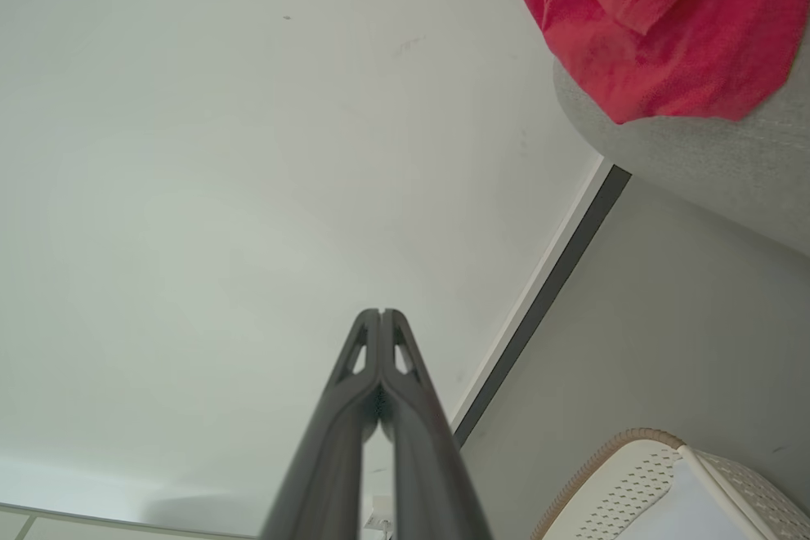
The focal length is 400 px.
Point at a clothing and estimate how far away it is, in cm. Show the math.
Pixel: (669, 36)
Edges: (548, 47), (798, 47)
Span in the image = 798 − 548 = 250 px
True span ≈ 11.8 cm
Distance = focal length × true span / span in the image = 400 × 11.8 / 250 = 18.9 cm
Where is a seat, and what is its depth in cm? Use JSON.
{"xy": [778, 182], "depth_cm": 18.7}
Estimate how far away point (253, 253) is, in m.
0.681
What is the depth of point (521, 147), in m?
0.625
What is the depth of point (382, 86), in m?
0.564
